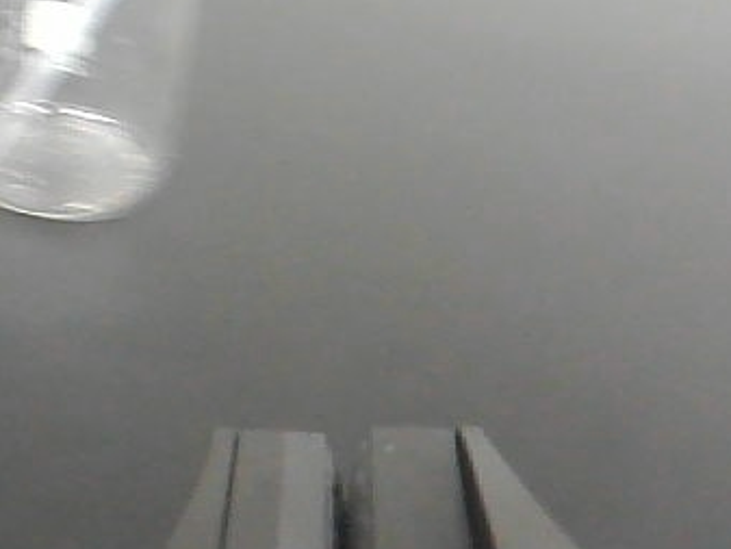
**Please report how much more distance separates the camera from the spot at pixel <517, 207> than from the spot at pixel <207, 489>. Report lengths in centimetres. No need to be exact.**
Just about 29 centimetres.

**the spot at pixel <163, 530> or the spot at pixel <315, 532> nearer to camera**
Should be the spot at pixel <315, 532>.

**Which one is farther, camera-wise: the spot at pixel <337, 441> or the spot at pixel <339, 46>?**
The spot at pixel <339, 46> is the farther one.

